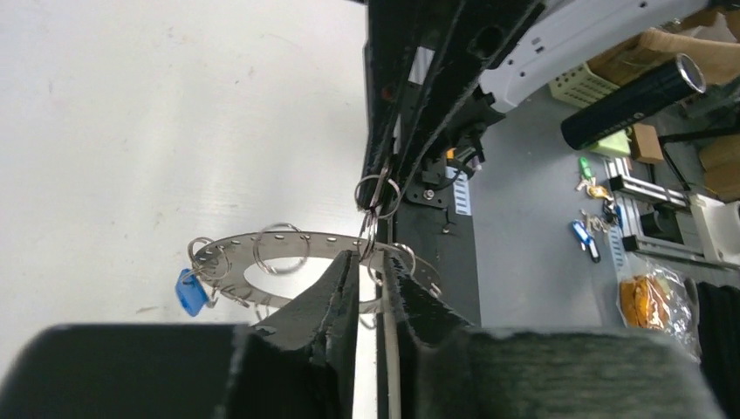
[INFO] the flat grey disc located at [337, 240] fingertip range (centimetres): 2.4
